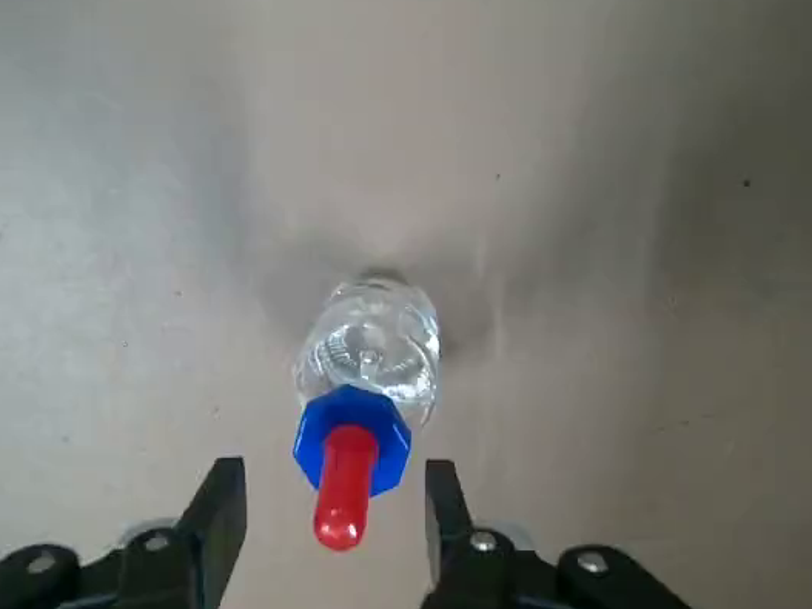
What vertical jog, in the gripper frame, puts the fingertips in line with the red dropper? 5 millimetres up
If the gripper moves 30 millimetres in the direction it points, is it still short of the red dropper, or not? No
